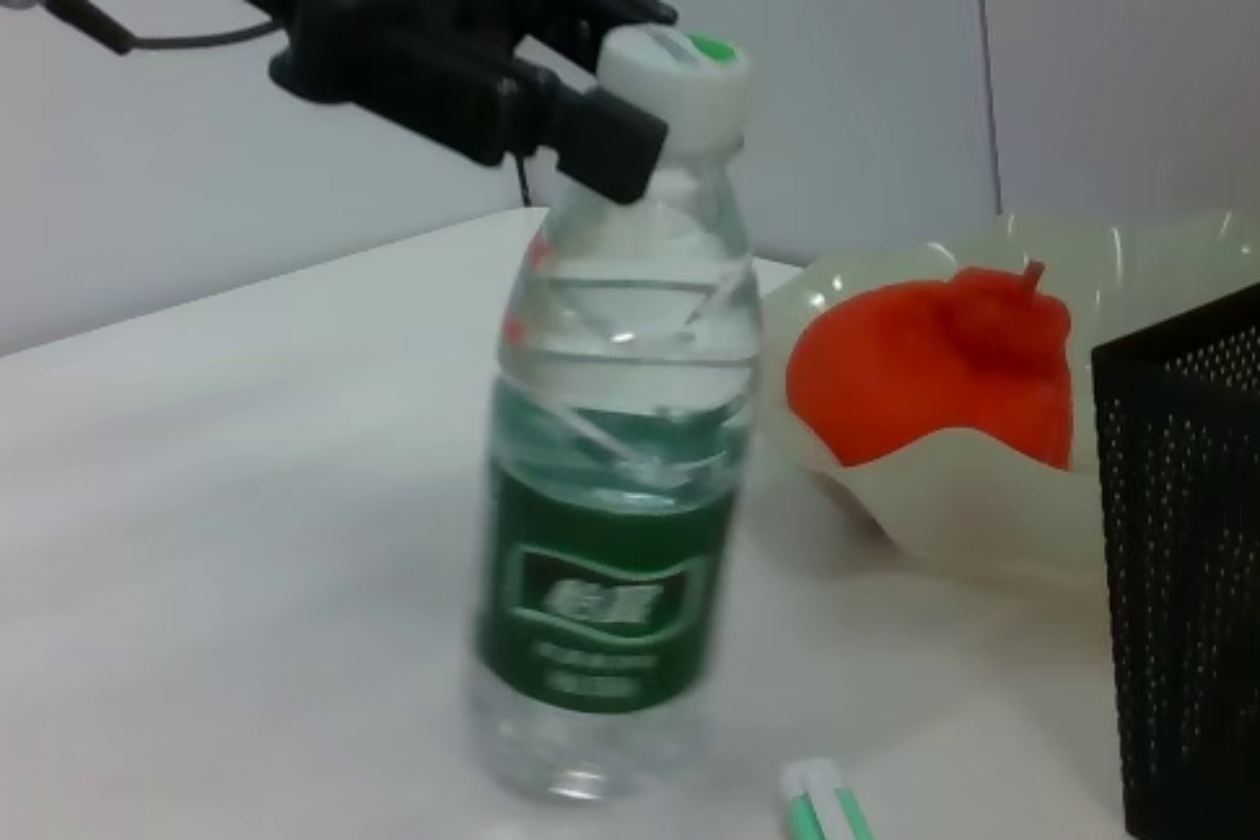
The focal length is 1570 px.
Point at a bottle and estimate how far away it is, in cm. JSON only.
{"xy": [631, 335], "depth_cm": 32.3}
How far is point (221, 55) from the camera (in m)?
0.875
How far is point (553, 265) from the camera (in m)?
0.325
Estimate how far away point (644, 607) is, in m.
0.344
